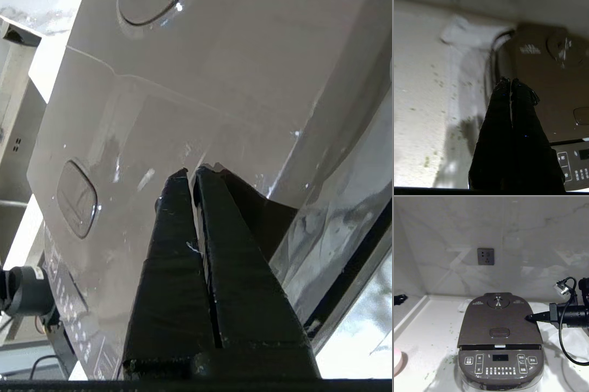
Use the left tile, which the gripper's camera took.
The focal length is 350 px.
nearer item, the point at (73, 196) vs the point at (181, 88) = the point at (181, 88)
closer: the point at (37, 294) or the point at (68, 285) = the point at (68, 285)
the point at (78, 253) distance from viewpoint = 24.9cm
real distance the point at (66, 115) to the point at (37, 294) = 40.7cm
extra depth of the point at (66, 115) over the point at (163, 79) = 9.0cm
line length the point at (68, 285) to the point at (181, 88) = 16.9cm
